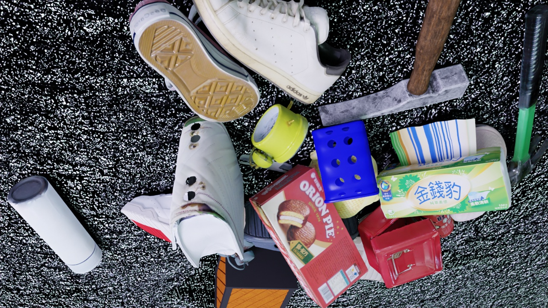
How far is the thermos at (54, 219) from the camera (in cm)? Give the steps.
Edge pixels: (19, 182), (96, 266)
True span across the line of sight ≈ 21.4 cm
Span in pixels = sqrt((96 - 19)^2 + (266 - 182)^2) = 114 px
Focal length ≈ 390 px
Distance from the camera = focal length * true span / span in pixels = 390 * 21.4 / 114 = 73.2 cm
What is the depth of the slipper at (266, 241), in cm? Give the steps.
Edge pixels: (245, 220), (357, 236)
True span across the line of sight ≈ 22.6 cm
Span in pixels = sqrt((357 - 245)^2 + (236 - 220)^2) = 113 px
Distance from the camera = focal length * true span / span in pixels = 390 * 22.6 / 113 = 78.0 cm
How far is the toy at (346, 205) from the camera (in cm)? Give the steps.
Edge pixels: (309, 166), (377, 166)
True span across the line of sight ≈ 12.4 cm
Span in pixels = 377 - 309 = 68 px
Distance from the camera = focal length * true span / span in pixels = 390 * 12.4 / 68 = 71.1 cm
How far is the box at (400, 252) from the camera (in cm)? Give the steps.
Edge pixels: (379, 206), (405, 282)
True span across the line of sight ≈ 16.3 cm
Span in pixels = sqrt((405 - 379)^2 + (282 - 206)^2) = 80 px
Distance from the camera = focal length * true span / span in pixels = 390 * 16.3 / 80 = 79.5 cm
